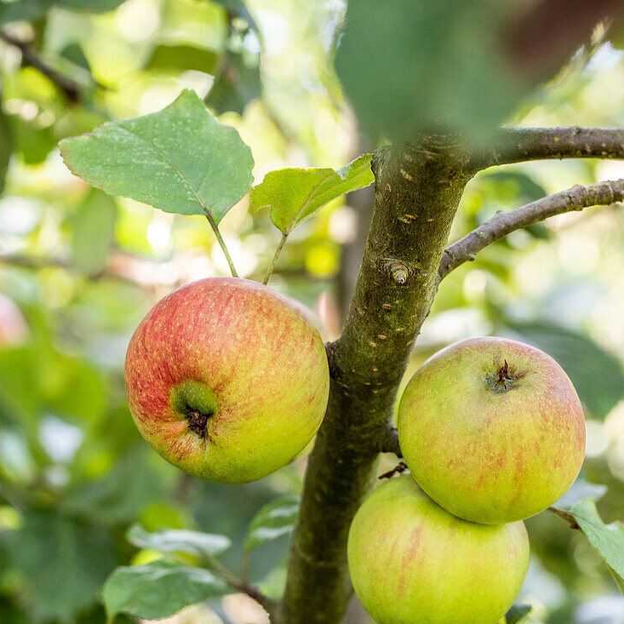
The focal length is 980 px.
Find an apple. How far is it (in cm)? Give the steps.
Location: (227, 379)
Edge pixels: (151, 309), (302, 448)
Apparent size = √((302 − 151)² + (448 − 309)²) = 205 px
Actual size ≈ 6.7 cm
Distance = focal length × actual size ÷ apparent size = 980 × 6.7 ÷ 205 = 32.0 cm
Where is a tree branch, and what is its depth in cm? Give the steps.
Location: (371, 365)
Edge pixels: (300, 621), (435, 137)
Apparent size = √((435 − 300)² + (621 − 137)²) = 502 px
Actual size ≈ 16.6 cm
Distance = focal length × actual size ÷ apparent size = 980 × 16.6 ÷ 502 = 32.4 cm
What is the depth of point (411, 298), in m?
0.310
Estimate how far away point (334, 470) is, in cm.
34.6
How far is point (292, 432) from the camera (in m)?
0.314
